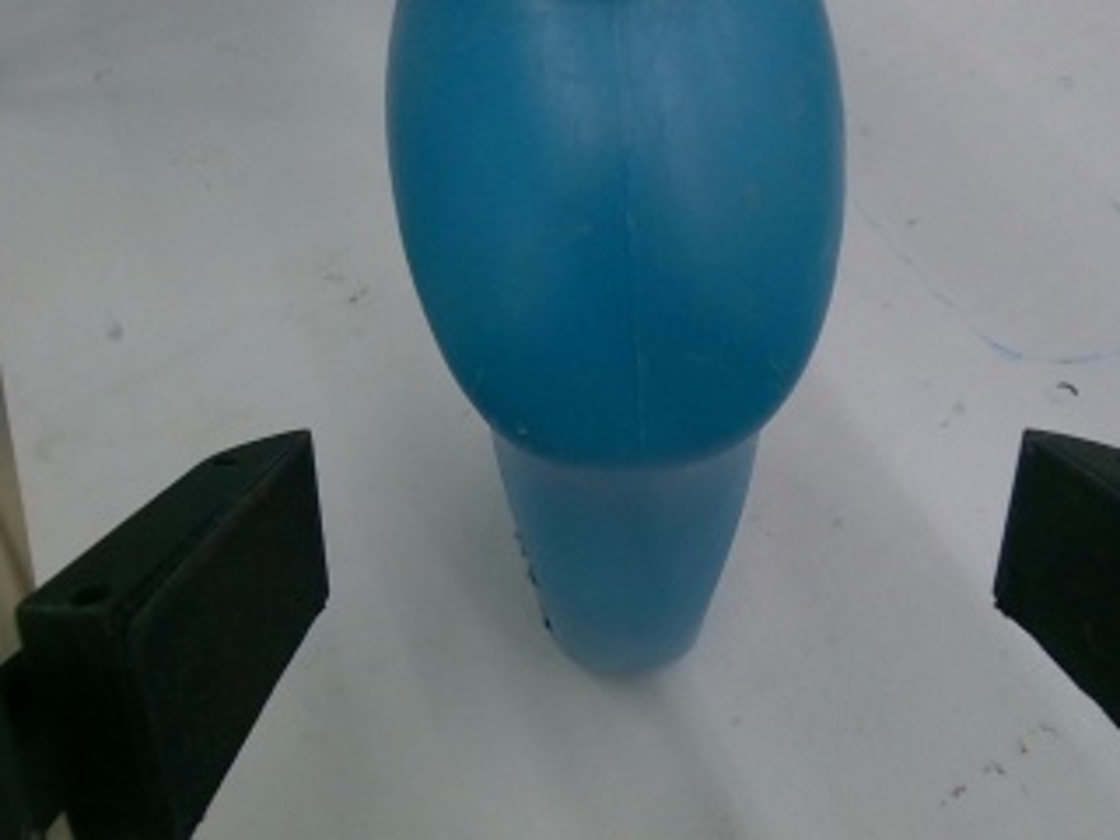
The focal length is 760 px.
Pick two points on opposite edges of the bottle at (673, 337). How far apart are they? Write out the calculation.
Actual size ≈ 4.3 cm
Endpoints: (435, 337), (817, 337)
Size in pixels = 817 - 435 = 382 px
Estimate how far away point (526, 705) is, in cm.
20.3
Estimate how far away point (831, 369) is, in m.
0.241
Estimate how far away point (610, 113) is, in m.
0.074
